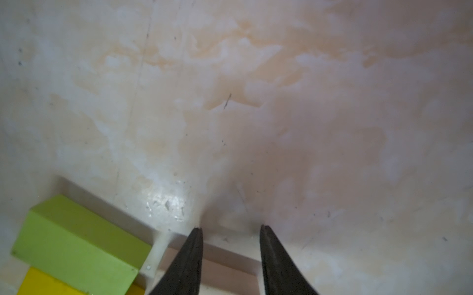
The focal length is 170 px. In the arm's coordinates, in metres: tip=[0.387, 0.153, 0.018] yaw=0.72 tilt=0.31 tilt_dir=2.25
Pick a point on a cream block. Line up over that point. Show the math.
Cream block: at (230, 268)
Where the gripper would land: (231, 230)
Gap right in the picture ≈ 0.000 m
Gap up in the picture ≈ -0.025 m
Picture right, in the arm's axes = (cos(yaw), sin(yaw)) = (cos(0.72), sin(0.72)) = (0.752, 0.659)
Picture up, in the arm's axes = (-sin(yaw), cos(yaw)) = (-0.659, 0.752)
Move = gap right · picture right + gap up · picture up = 0.000 · (0.752, 0.659) + (-0.025) · (-0.659, 0.752) = (0.016, -0.019) m
New position = tip + move = (0.387, 0.153) + (0.016, -0.019) = (0.403, 0.134) m
Distance to move = √(0.016² + (-0.019)²) = 0.025 m
Already lined up (within 0.02 m)? 0.025 ≥ 0.02, so no
